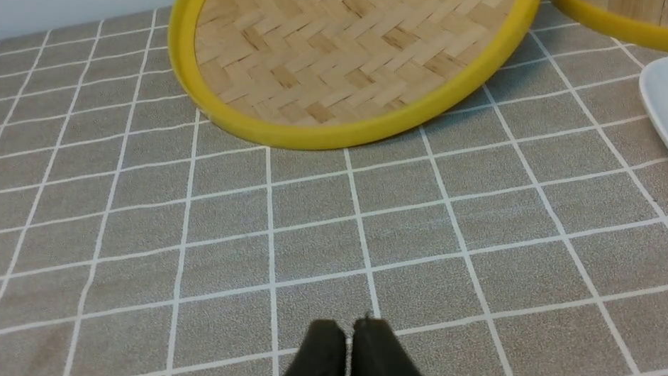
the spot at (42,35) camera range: 22 inches
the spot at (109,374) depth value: 11 inches
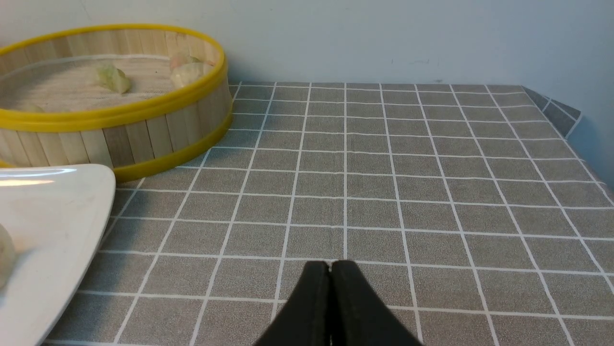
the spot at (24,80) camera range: 20 inches
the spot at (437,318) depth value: 11 inches
